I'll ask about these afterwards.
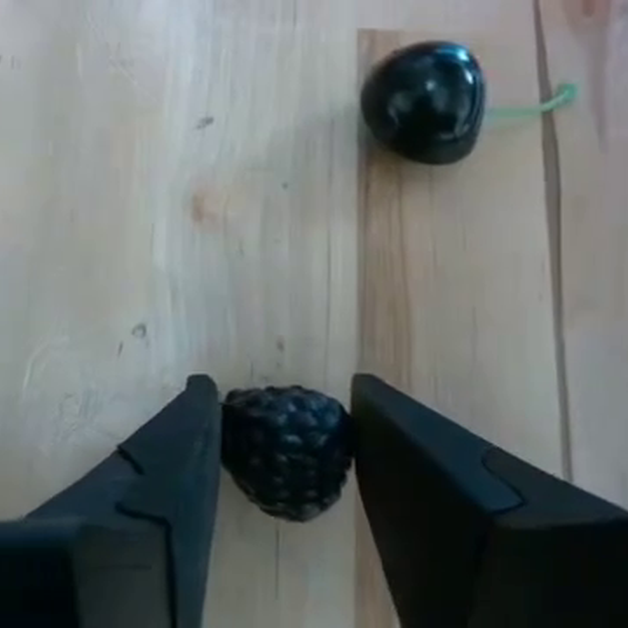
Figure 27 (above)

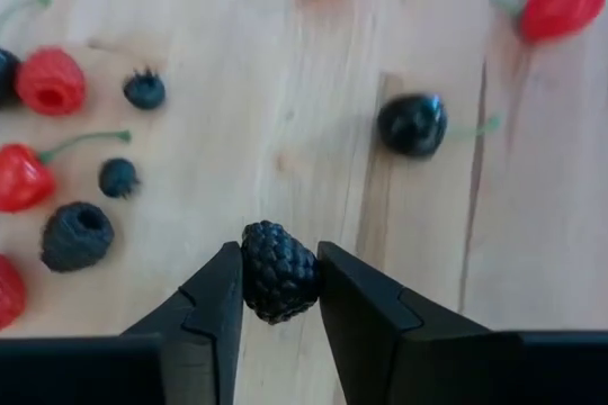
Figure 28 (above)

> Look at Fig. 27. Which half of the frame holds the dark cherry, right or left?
right
